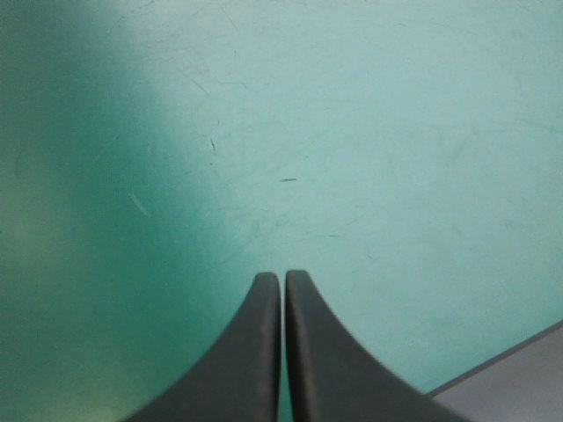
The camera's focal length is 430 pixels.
- Next, the distance between the point at x=182, y=279 and the point at x=120, y=54. Measure in cm.
- 15.5 cm
- What's the as-the-crow-flies distance from the point at x=73, y=267 to the point at x=464, y=20 in cm?
- 27.9 cm
- How far away does the point at x=249, y=67 sit from the point where this was shot in cm?
- 27.7 cm
- What's the camera depth reading for the point at x=120, y=54 in cm?
- 28.4 cm
- Does the point at x=464, y=20 lie farther from the camera than the point at x=73, y=267?
- Yep
- checking depth order, the point at x=58, y=387 or the point at x=187, y=97 nearer the camera?
- The point at x=58, y=387
- At what distance from the camera does the point at x=182, y=279 appear in cm?
- 22.7 cm
- What's the distance between the point at x=249, y=67 and the point at x=187, y=97 in cm?
- 4.3 cm
